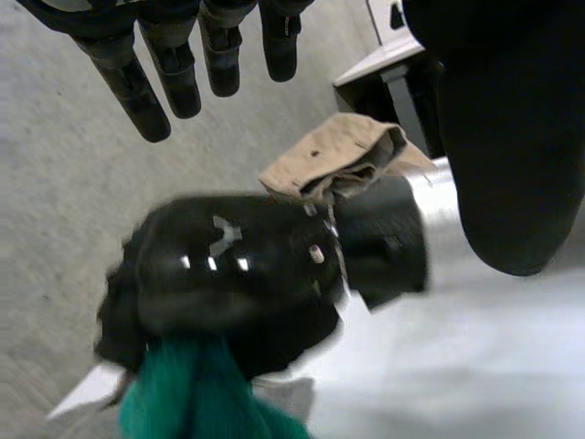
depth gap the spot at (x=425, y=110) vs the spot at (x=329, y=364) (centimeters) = 147.8
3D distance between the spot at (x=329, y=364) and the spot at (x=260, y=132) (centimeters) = 88.4
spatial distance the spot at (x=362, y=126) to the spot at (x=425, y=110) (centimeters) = 142.3
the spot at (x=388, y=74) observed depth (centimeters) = 170.3
